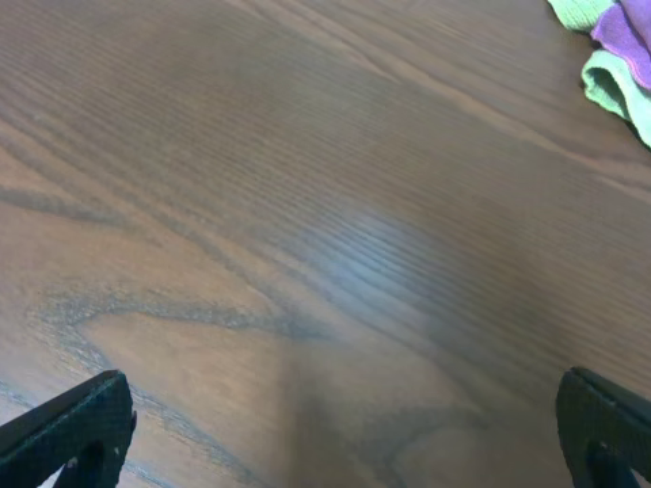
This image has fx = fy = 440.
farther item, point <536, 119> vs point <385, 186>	point <536, 119>
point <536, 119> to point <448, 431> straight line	220 millimetres
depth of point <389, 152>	260 millimetres
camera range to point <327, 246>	221 millimetres
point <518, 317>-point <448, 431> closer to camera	point <448, 431>
